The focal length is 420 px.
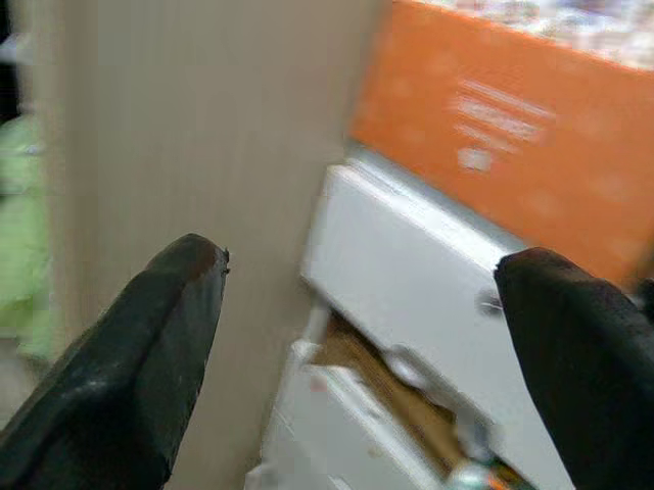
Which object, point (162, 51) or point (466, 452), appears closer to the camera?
point (162, 51)

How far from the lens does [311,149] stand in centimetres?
37.8

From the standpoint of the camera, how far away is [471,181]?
0.351 meters

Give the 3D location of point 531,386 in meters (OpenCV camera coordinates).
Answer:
(0.042, 0.031, 0.085)

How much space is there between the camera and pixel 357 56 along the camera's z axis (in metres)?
0.354

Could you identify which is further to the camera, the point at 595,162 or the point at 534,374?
the point at 595,162

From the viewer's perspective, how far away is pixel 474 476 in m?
0.418

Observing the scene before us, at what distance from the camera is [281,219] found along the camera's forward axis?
15.81 inches

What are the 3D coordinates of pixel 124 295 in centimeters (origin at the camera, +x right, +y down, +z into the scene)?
(-3.4, 0.9, 6.8)

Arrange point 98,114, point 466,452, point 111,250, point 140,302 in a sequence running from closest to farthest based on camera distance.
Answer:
point 140,302
point 98,114
point 111,250
point 466,452

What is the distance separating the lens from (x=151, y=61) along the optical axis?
0.824ft

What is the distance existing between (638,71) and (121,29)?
315 millimetres

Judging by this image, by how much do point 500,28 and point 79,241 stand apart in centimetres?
34.1

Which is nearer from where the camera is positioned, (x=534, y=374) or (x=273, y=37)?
(x=534, y=374)

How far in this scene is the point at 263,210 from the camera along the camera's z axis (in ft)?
1.250

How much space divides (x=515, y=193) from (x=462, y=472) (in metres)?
0.297

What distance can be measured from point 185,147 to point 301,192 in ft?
0.426

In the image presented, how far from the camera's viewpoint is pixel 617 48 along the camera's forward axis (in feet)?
0.904

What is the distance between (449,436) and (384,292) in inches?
6.77

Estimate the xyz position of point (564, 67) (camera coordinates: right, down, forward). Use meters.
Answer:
(0.166, -0.120, 0.290)

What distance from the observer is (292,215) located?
1.341ft

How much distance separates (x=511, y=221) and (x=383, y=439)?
28.3cm

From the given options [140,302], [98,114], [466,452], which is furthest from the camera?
[466,452]
